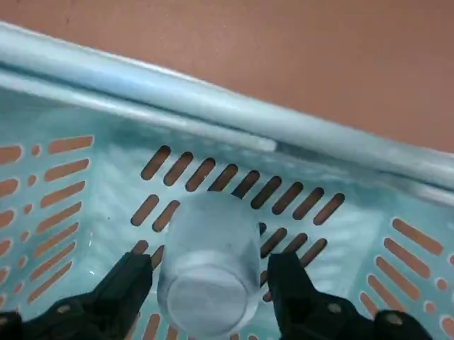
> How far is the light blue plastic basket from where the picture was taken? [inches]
8 inches
